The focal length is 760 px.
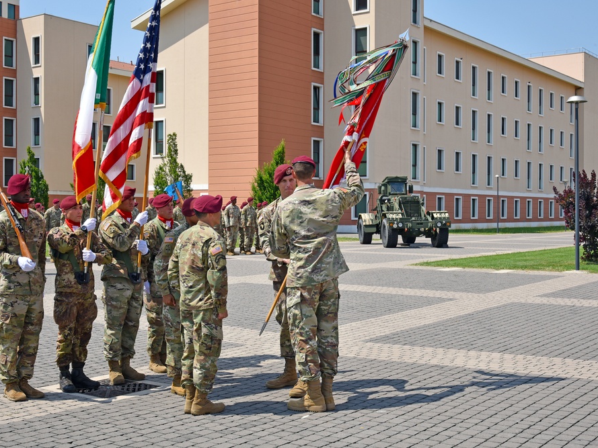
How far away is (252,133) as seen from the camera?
143 feet

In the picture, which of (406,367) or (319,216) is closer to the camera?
(319,216)

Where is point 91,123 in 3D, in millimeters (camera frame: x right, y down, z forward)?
(-2211, -1066, 8042)

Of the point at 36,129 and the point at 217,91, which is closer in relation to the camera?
the point at 217,91

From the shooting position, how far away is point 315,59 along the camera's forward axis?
48252 mm

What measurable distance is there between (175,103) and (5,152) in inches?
664

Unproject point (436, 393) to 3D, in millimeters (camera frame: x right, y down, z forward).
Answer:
(1286, 1581, 7058)

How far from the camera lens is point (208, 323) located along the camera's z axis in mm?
6510

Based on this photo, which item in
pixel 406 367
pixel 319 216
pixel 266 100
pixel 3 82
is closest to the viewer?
pixel 319 216

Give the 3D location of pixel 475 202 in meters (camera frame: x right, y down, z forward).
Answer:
(13.98, -1.71, 60.03)

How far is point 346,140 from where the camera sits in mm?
7571

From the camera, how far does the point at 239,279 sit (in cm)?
1811

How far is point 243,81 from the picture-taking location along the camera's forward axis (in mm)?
43805

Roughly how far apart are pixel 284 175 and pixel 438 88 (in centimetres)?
4900

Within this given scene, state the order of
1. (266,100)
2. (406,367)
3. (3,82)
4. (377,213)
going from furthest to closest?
1. (3,82)
2. (266,100)
3. (377,213)
4. (406,367)

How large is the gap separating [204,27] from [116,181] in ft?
131

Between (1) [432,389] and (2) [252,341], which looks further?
(2) [252,341]

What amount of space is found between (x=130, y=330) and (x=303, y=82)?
4052 centimetres

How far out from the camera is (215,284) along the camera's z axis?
21.2ft

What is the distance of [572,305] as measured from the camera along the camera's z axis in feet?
43.9

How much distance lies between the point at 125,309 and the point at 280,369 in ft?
5.99

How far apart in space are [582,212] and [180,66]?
31680 mm

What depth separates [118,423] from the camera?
6169 millimetres
